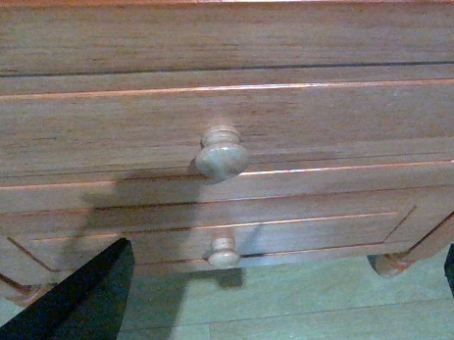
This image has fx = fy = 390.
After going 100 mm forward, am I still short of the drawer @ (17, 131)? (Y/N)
N
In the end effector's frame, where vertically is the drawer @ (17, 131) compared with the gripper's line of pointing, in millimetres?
Up: 8 mm
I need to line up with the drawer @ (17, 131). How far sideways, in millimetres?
Left: 101 mm
